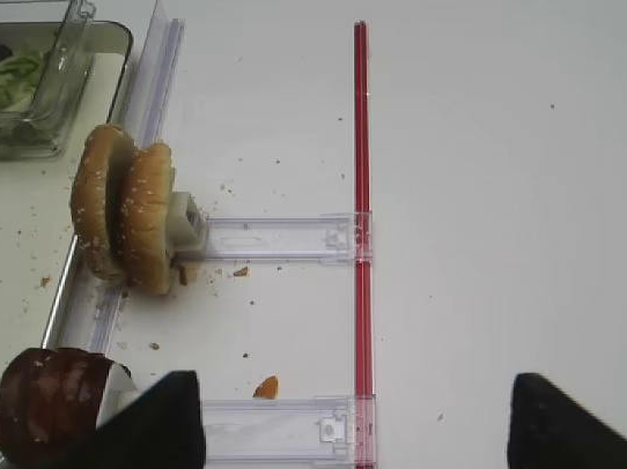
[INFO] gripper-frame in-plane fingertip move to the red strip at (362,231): 1 cm to the right and 5 cm down
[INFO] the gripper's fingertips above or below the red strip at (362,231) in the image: below
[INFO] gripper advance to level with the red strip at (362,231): 28 cm
